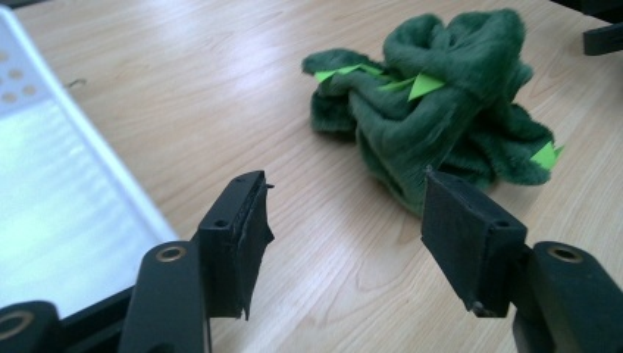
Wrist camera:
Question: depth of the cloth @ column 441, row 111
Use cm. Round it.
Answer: 18 centimetres

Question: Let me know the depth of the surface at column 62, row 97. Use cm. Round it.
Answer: 17 centimetres

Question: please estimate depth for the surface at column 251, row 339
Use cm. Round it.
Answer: 17 centimetres

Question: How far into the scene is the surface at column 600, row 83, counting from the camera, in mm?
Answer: 327 millimetres

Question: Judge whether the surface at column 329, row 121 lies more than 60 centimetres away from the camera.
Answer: no

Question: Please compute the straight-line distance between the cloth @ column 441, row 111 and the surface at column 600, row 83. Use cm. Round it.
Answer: 28 centimetres

